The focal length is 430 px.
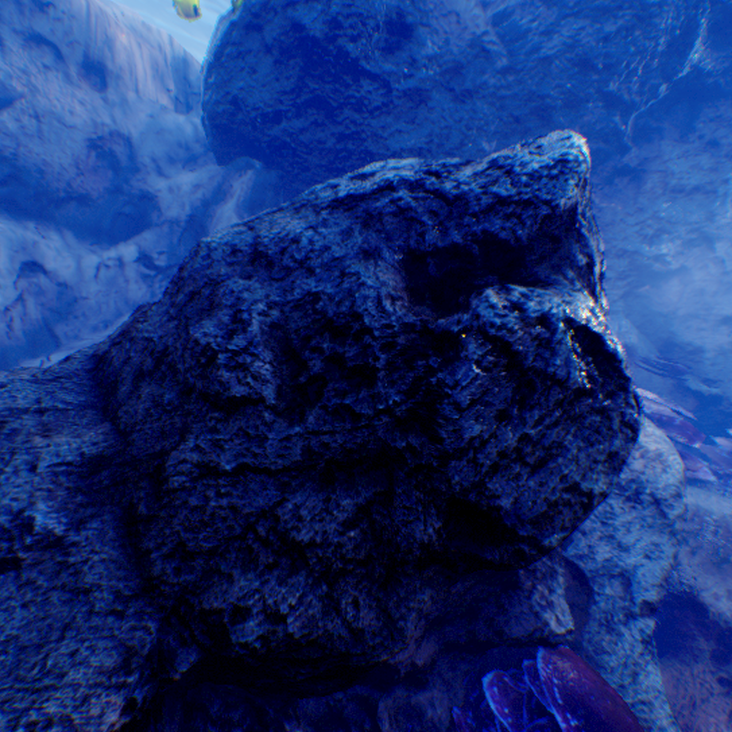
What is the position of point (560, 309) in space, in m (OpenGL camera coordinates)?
(0.90, 0.26, -2.02)

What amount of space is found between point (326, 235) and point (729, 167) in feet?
27.3

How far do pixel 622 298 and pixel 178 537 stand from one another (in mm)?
8007

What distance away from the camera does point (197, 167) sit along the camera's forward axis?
810 centimetres

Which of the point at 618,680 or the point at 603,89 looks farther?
the point at 603,89

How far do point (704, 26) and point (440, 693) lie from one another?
8.76 metres

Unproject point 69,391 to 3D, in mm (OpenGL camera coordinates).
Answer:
(-1845, -163, -2663)

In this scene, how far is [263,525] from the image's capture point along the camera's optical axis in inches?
73.8

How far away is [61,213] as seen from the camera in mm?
7308

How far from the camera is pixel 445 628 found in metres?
2.99

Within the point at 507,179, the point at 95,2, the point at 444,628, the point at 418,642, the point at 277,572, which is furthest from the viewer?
the point at 95,2

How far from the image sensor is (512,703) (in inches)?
114

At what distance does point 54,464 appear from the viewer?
2.11m

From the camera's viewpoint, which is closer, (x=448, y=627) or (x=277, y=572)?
(x=277, y=572)

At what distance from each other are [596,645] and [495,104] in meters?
6.66

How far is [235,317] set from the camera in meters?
2.16

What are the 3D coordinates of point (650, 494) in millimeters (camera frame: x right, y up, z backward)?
(2736, -1239, -4135)

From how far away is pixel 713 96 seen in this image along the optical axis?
22.3 ft

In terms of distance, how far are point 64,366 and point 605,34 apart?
7602mm

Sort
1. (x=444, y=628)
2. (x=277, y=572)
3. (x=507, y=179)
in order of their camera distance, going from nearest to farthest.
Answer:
(x=277, y=572), (x=507, y=179), (x=444, y=628)

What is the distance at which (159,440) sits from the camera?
2084 mm

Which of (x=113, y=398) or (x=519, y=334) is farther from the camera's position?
(x=113, y=398)

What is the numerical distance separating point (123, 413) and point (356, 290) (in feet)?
4.49
